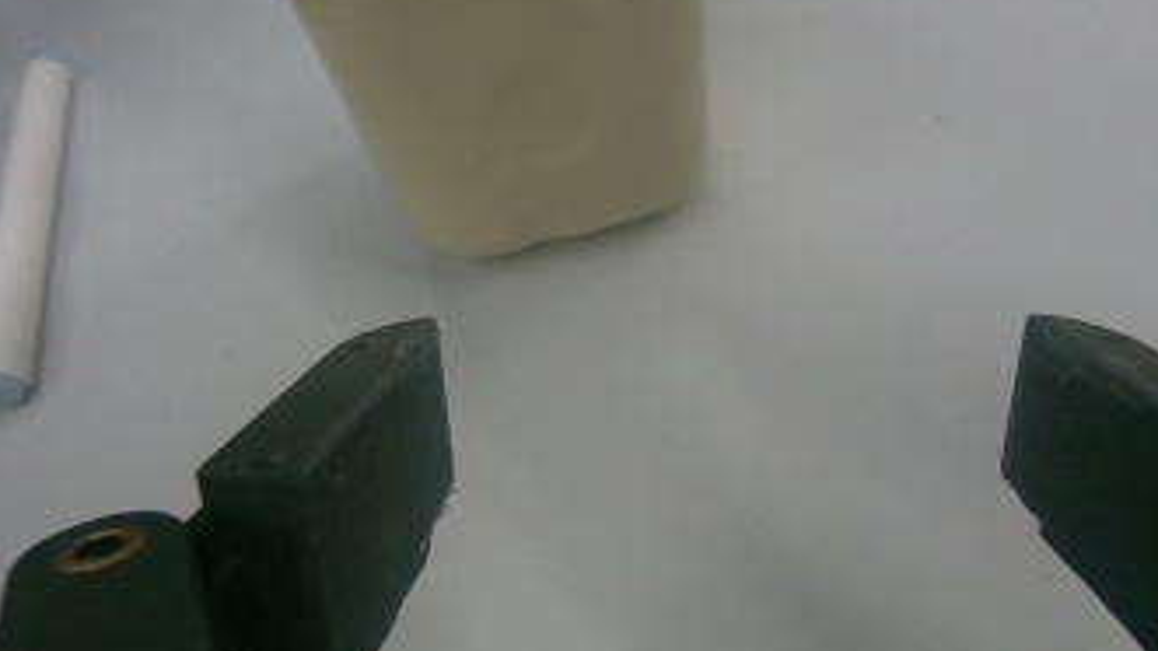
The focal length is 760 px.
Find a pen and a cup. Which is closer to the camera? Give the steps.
Pen: at (19, 225), depth ~ 21.1 cm
Cup: at (505, 89), depth ~ 15.7 cm
Comparison: 15.7 < 21.1
Closer: cup
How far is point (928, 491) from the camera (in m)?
0.161
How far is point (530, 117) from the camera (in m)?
0.164
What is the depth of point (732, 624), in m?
0.148
